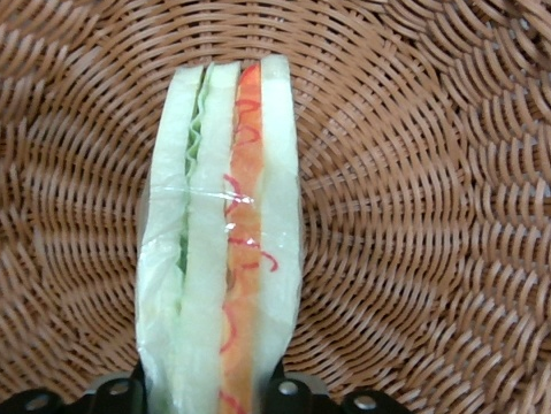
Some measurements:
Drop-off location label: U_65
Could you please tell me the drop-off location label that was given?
The drop-off location label is U_65.

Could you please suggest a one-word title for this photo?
Sandwich

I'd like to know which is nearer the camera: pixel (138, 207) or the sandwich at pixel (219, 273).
The sandwich at pixel (219, 273)

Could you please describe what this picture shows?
A wrapped sandwich with green and orange fillings is in front of a woven wicker surface, with dark gripper parts at the bottom edge.

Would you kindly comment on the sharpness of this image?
Slightly soft and a little grainy.

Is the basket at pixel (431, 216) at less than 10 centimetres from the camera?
No

